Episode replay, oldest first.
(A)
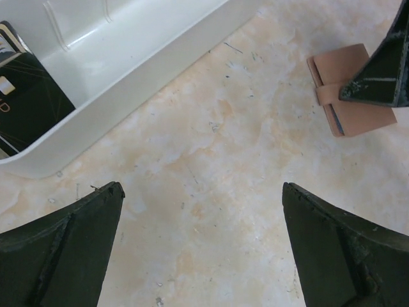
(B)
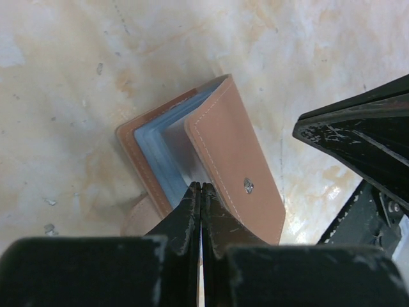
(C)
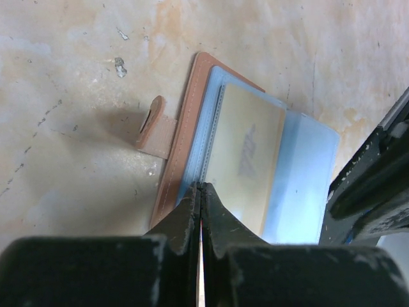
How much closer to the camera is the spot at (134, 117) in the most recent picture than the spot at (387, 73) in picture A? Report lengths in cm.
12.5
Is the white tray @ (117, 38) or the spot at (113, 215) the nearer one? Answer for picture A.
spot at (113, 215)
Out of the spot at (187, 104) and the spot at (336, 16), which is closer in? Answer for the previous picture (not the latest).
spot at (187, 104)
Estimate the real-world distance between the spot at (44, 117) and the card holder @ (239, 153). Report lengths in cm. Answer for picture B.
10.2
